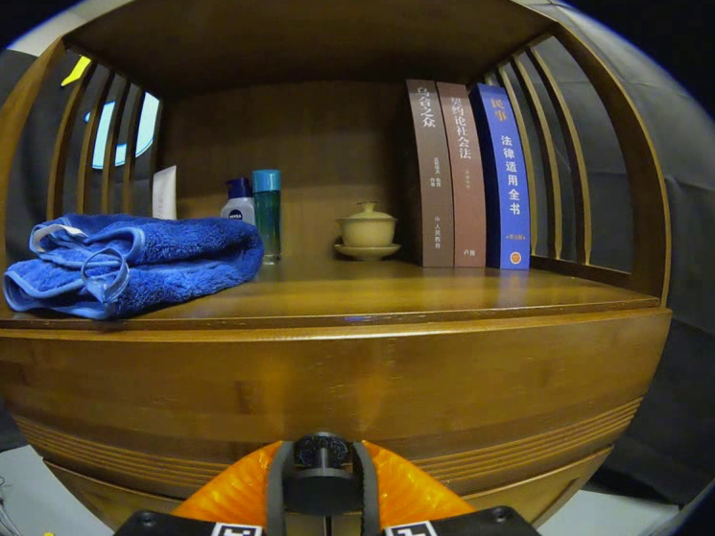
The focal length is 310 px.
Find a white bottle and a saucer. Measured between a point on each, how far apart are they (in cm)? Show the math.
White bottle: at (239, 208), depth ≈ 40.0 cm
Saucer: at (368, 253), depth ≈ 38.2 cm
Gap in the image plane ≈ 19.0 cm
Depth gap = 40.0 − 38.2 = 1.8 cm
Total distance = √(gap in the image plane² + depth gap²) = √(19.0² + 1.8²) = 19.1 cm
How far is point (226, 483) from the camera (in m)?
0.10
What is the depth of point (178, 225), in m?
0.20
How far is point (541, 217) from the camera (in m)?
0.29
